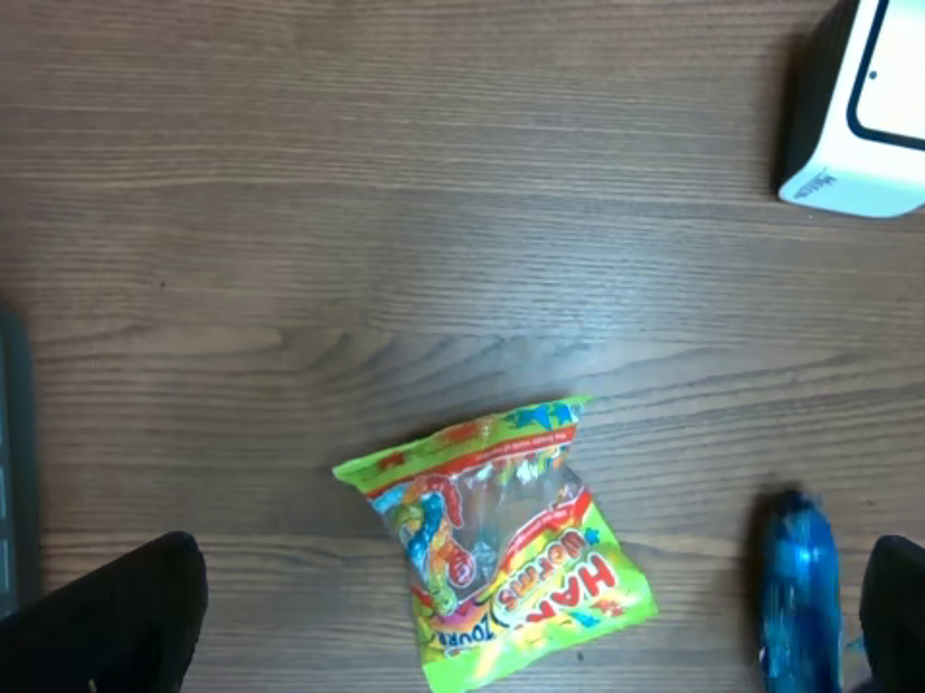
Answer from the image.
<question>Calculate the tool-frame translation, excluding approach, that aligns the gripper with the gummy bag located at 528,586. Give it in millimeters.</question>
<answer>Shift 2mm right and 205mm down.</answer>
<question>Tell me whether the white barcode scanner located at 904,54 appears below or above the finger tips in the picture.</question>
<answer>The white barcode scanner located at 904,54 appears above the finger tips in the picture.</answer>
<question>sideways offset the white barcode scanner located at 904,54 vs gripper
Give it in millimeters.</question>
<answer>Looks like 206mm right.</answer>
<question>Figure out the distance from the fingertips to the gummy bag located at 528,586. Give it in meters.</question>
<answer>That's about 0.279m.</answer>
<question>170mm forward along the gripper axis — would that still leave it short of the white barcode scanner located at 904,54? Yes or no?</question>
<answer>yes</answer>
